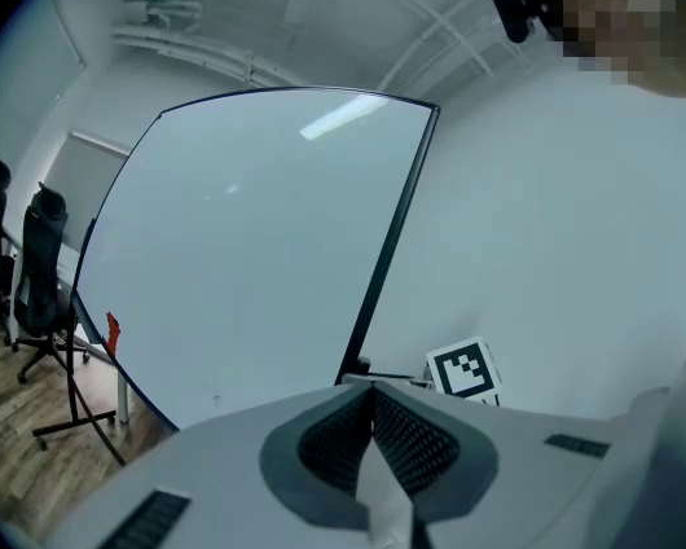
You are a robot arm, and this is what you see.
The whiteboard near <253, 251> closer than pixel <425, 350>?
yes

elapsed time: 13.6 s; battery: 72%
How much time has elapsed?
13.6 s

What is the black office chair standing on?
The black office chair is standing on the wood-look floor.

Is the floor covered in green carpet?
No, it looks like wood.

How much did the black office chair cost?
I can't tell the chair's price from a photo.

